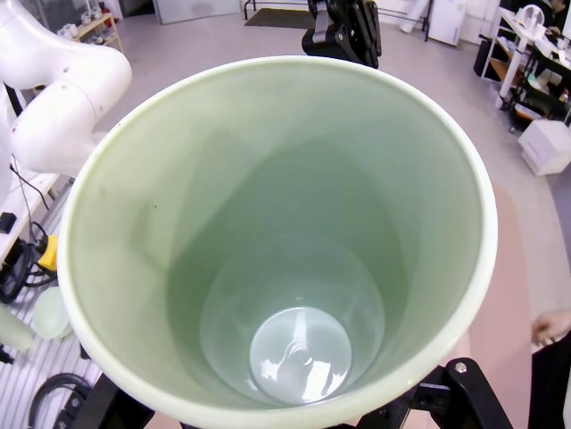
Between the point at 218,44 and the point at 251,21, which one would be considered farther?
the point at 251,21

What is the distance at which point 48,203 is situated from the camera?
72.7 centimetres

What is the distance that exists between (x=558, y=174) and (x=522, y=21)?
1227 mm

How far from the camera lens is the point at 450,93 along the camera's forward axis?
7.407 ft

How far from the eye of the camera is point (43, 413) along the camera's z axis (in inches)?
17.05

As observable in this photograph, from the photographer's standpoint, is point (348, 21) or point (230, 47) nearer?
point (348, 21)

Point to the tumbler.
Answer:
[277, 242]

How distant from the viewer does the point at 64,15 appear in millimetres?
2005

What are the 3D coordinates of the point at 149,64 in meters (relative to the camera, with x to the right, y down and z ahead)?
(-1.338, -1.493, 2.638)

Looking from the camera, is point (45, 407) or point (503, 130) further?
point (503, 130)

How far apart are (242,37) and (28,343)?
3.165 m

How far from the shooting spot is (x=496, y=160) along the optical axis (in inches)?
71.85

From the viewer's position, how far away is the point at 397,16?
294.5 cm

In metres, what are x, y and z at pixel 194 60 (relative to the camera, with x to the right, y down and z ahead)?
(-0.870, -1.463, 2.605)

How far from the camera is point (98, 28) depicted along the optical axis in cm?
224.4

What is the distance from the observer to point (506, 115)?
2126 mm

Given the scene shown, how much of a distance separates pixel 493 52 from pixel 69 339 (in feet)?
11.114

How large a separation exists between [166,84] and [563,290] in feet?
10.243
